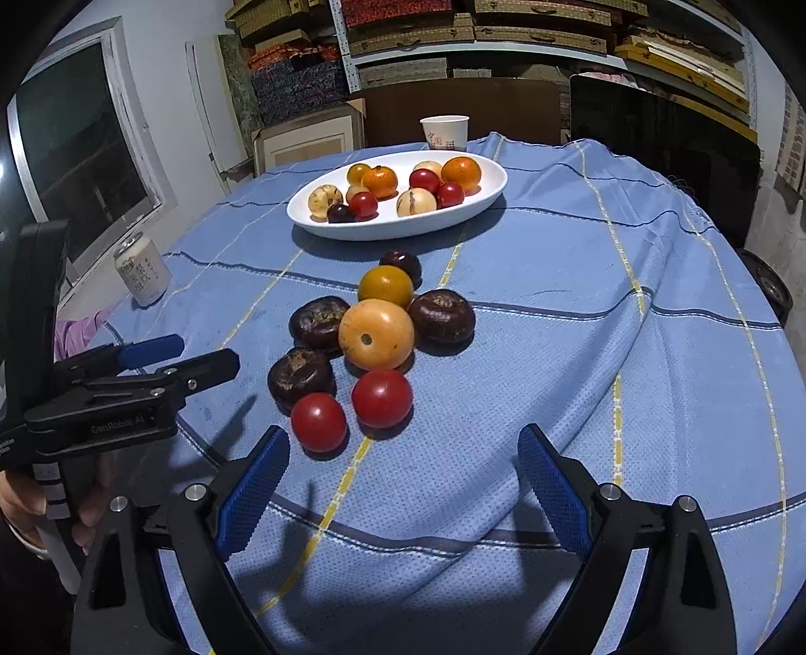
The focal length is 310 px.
Would a robot that picked up the red tomato near (382, 394) and carried it to the white plate near (387, 226) need to move it farther from the camera or closer to the camera?
farther
In camera depth, does carrying the white plate near (387, 226) to the paper cup take it farther from the lens or closer to the lens?
farther
How should the big orange fruit near (463, 171) be displaced, using the camera's left/right, up/down and forward/back directions, so that it sits where the red tomato near (382, 394) is? Answer in centimetres. Roughly is fine.
left: 8 cm, down: 22 cm and back: 16 cm
Quick one: the red tomato near (382, 394) wider than 6 cm? Write 1 for yes and 0 for no.
0
To drag the red tomato near (382, 394) across to the paper cup, does it go up or down in the image?
up
